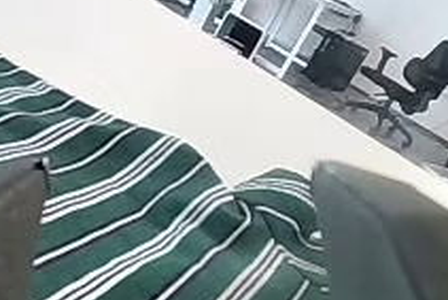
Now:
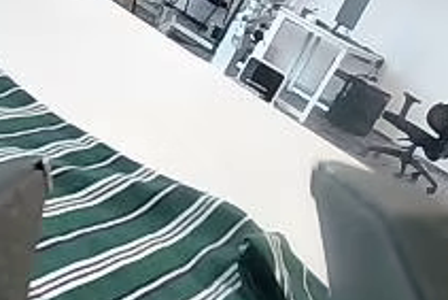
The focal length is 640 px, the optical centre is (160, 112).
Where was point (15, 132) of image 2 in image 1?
out of view
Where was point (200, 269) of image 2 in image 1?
[156, 212]
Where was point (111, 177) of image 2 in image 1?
[65, 122]
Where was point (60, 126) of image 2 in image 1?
[12, 72]
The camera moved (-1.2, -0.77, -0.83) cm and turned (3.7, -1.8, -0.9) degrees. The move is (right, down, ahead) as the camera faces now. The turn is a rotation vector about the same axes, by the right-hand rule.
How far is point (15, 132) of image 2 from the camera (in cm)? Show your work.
Match in image 1: out of view, so can't triangulate
Estimated depth ≈ 35.3 cm
